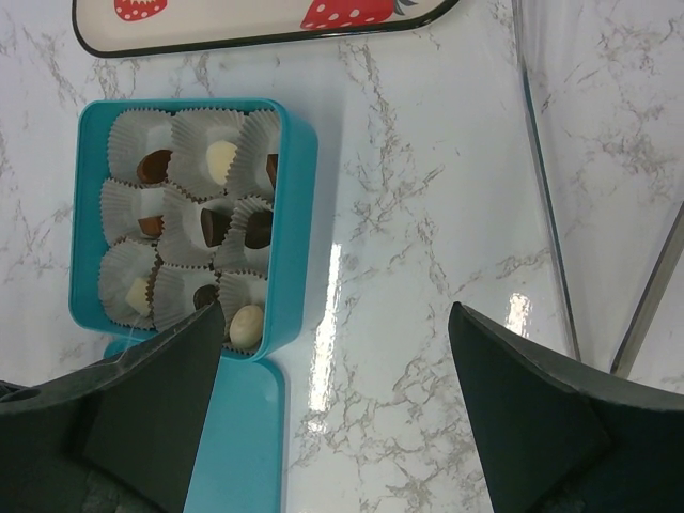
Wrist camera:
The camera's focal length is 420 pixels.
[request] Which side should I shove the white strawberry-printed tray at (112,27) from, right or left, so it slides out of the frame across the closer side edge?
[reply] right
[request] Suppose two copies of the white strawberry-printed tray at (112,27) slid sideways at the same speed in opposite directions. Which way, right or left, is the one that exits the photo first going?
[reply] left
